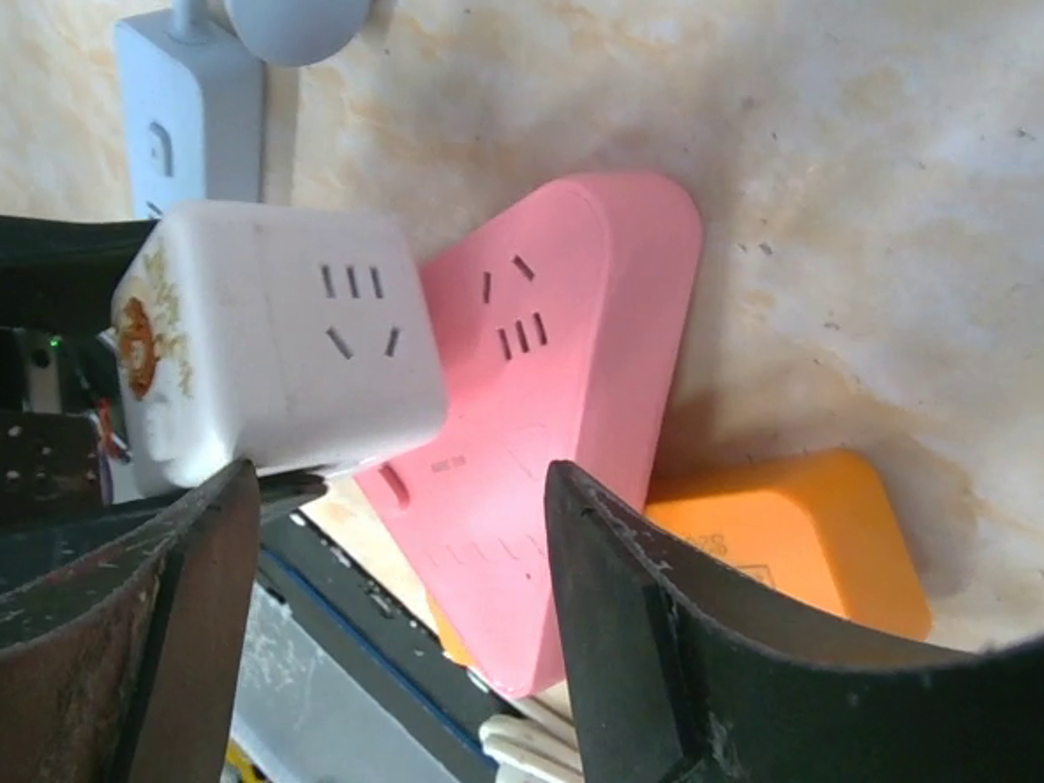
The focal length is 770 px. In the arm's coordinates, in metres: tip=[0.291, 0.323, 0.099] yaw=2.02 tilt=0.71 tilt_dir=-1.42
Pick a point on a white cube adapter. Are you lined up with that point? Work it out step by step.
White cube adapter: at (283, 376)
Spot straight below the gripper: (520, 369)
Offset right in the image ≈ -0.025 m
Offset up in the image ≈ 0.015 m
Image right, in the arm's axes = (cos(yaw), sin(yaw)) = (cos(2.02), sin(2.02)) = (-0.434, 0.901)
Image up, in the arm's axes = (-sin(yaw), cos(yaw)) = (-0.901, -0.434)
Move = offset right * image right + offset up * image up = -0.025 * (-0.434, 0.901) + 0.015 * (-0.901, -0.434) = (-0.003, -0.029) m
Target = tip + move = (0.291, 0.323) + (-0.003, -0.029) = (0.288, 0.294) m
Length of the move = sqrt((-0.003)^2 + (-0.029)^2) = 0.029 m
Lined up (within 0.02 m)? 0.029 >= 0.02, so no
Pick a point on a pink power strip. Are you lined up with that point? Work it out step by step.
Pink power strip: at (558, 293)
Spot straight below the gripper: (520, 369)
Offset right in the image ≈ 0.004 m
Offset up in the image ≈ 0.020 m
Image right, in the arm's axes = (cos(yaw), sin(yaw)) = (cos(2.02), sin(2.02)) = (-0.434, 0.901)
Image up, in the arm's axes = (-sin(yaw), cos(yaw)) = (-0.901, -0.434)
Move = offset right * image right + offset up * image up = 0.004 * (-0.434, 0.901) + 0.020 * (-0.901, -0.434) = (-0.020, -0.005) m
Target = tip + move = (0.291, 0.323) + (-0.020, -0.005) = (0.271, 0.318) m
Length of the move = sqrt((-0.020)^2 + (-0.005)^2) = 0.021 m
Lined up (within 0.02 m)? 0.021 >= 0.02, so no
